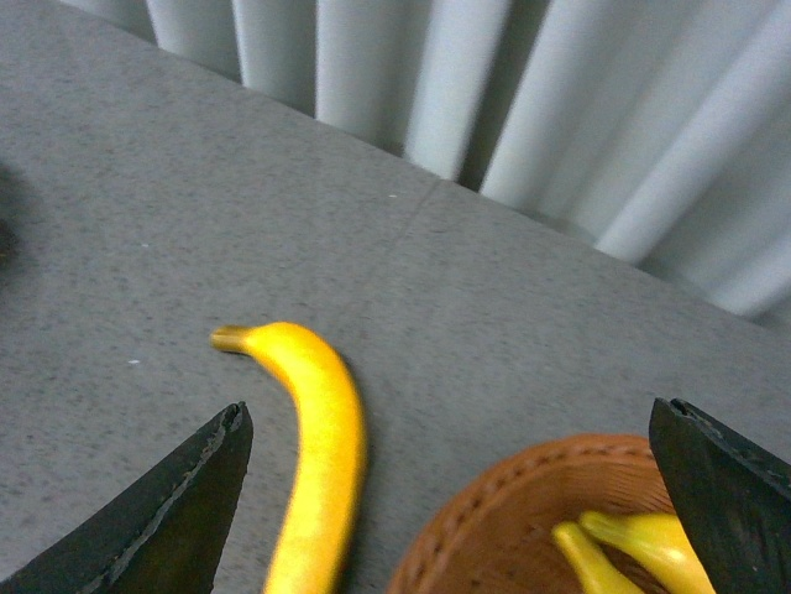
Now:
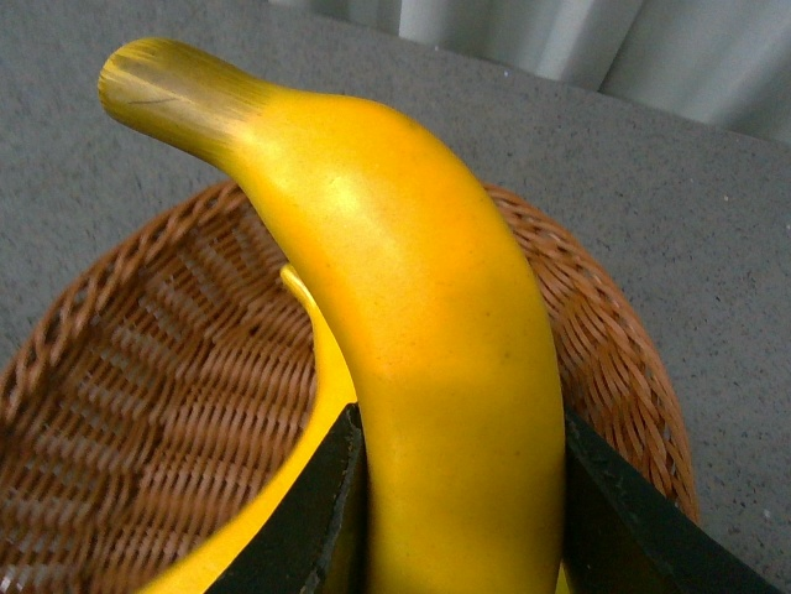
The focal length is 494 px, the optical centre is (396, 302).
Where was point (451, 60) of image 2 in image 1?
[652, 278]
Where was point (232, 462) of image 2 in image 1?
out of view
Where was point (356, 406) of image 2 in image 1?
on the gripper
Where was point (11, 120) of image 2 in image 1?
[268, 292]
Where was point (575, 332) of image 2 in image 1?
out of view
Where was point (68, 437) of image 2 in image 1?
out of view
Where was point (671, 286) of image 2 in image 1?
out of view
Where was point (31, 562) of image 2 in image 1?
out of view
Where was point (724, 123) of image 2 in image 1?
out of view
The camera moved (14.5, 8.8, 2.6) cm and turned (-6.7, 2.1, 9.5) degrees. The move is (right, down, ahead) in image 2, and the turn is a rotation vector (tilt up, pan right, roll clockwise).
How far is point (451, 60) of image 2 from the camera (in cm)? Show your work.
In image 1: (652, 278)
Lens distortion: small
With the camera's turn undone = (652, 278) rotated by (6.7, -2.1, -9.5) degrees = (622, 180)
Parallax in x = 622 - 451 = 171 px
Pixels from centre = 622 - 396 = 226 px
Depth = (focal length · move right - pixels from centre · move ahead) / parallax = (494 · 14.5 - 226 · 2.6) / 171 = (7163 - 587.6) / 171 = 6575.4 / 171 = 38.5 cm
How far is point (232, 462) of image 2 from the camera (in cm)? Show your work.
In image 1: out of view, so can't triangulate
Estimated depth ≈ 22.4 cm
